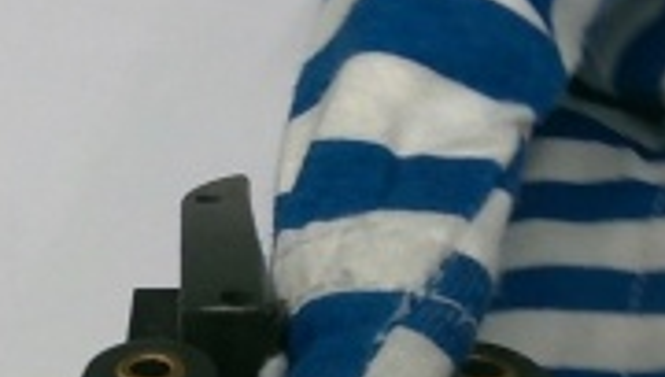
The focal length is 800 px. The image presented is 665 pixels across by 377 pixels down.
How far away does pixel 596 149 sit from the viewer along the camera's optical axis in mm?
163

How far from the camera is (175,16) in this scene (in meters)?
0.235

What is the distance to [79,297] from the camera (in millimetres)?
184

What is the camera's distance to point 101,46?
0.240 meters

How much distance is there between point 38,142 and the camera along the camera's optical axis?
22.3 centimetres

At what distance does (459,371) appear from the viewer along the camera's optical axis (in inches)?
3.19

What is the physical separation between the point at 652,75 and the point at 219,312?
4.10 inches

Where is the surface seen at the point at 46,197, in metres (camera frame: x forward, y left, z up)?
(0.208, 0.077, -0.002)

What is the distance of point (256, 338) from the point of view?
0.084m

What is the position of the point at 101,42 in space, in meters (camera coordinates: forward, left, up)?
(0.241, 0.070, 0.044)

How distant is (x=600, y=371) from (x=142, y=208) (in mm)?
111

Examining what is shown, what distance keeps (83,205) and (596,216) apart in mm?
122

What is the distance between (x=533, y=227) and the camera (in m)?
0.158

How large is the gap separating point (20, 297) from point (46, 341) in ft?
0.056

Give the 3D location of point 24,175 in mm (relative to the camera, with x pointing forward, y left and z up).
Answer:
(216, 86, 4)

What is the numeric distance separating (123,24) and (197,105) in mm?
50

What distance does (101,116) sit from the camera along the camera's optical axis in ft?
0.725
